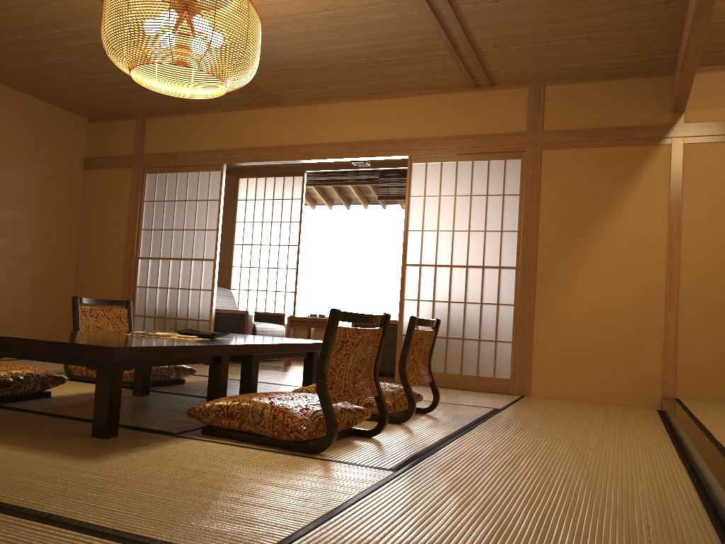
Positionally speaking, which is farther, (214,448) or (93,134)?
(93,134)

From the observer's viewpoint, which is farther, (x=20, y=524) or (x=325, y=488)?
(x=325, y=488)

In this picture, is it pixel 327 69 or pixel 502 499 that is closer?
pixel 502 499

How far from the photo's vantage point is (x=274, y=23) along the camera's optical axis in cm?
432

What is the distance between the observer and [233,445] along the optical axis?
240 centimetres

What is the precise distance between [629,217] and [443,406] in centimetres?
208

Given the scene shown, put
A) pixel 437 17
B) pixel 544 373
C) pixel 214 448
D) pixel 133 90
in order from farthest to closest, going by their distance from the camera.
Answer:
1. pixel 133 90
2. pixel 544 373
3. pixel 437 17
4. pixel 214 448

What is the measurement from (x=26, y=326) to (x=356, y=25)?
4407mm

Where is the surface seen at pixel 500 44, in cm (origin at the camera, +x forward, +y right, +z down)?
(441, 97, -169)

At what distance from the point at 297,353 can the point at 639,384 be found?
256 centimetres

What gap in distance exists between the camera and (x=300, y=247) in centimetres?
765

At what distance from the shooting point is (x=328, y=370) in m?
2.38

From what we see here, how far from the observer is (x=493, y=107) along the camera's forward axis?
16.9ft

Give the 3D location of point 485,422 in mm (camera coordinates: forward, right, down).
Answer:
(3380, 661, 742)

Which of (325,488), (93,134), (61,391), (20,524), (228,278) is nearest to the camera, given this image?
(20,524)

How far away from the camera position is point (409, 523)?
1597 millimetres

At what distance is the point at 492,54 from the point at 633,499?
351 cm

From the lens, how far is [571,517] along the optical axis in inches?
68.7

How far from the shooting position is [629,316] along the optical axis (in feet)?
15.2

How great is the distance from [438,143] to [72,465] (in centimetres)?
406

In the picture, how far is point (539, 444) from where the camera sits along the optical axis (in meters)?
2.84

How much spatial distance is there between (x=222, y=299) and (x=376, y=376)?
453 cm

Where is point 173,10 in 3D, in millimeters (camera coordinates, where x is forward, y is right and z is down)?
(3155, -948, -1375)
